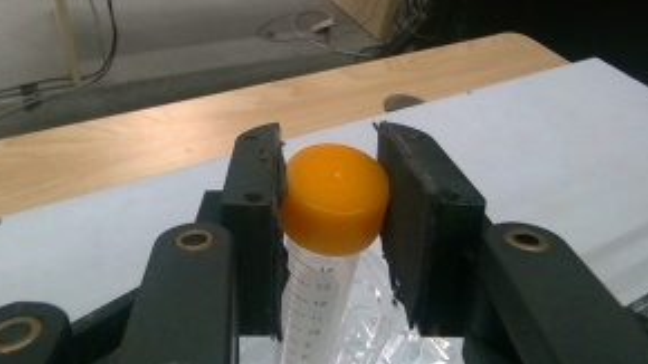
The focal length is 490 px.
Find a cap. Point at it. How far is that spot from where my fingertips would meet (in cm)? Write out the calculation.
Where the fingertips would meet: pixel (320, 190), depth ≈ 11.4 cm
Cap: pixel (336, 197), depth ≈ 9.0 cm
Forward = object depth - fingertip depth = 9.0 - 11.4 = -2.4 cm
Right of the fingertips ≈ 0.1 cm
Down from the fingertips ≈ 0.0 cm
Straight-line distance = √(forward² + right² + down²) = √((-2.4)² + 0.1² + 0.0²) = 2.4 cm
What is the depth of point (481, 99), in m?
0.448
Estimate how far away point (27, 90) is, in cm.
152.1
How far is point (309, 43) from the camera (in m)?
1.905
